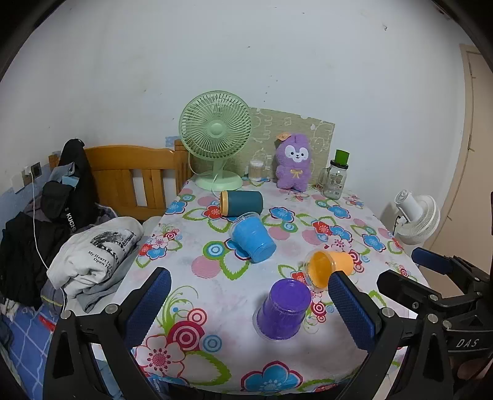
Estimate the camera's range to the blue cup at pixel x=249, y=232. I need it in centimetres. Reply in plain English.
The blue cup at pixel x=249, y=232 lies at roughly 35.9 centimetres from the camera.
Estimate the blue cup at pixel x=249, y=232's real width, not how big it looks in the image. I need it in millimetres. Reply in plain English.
The blue cup at pixel x=249, y=232 has a width of 61 millimetres.
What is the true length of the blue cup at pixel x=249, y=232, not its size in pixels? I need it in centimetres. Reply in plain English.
In the real world, the longest dimension of the blue cup at pixel x=249, y=232 is about 9.9 centimetres.
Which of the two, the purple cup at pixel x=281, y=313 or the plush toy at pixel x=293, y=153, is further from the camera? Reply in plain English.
Measured from the camera, the farther of the purple cup at pixel x=281, y=313 and the plush toy at pixel x=293, y=153 is the plush toy.
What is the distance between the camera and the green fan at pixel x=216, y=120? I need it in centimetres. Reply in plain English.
The distance from the camera to the green fan at pixel x=216, y=120 is 47.3 centimetres.
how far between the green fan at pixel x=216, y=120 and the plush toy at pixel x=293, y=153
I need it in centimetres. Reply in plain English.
The Euclidean distance from the green fan at pixel x=216, y=120 to the plush toy at pixel x=293, y=153 measures 32.0 centimetres.
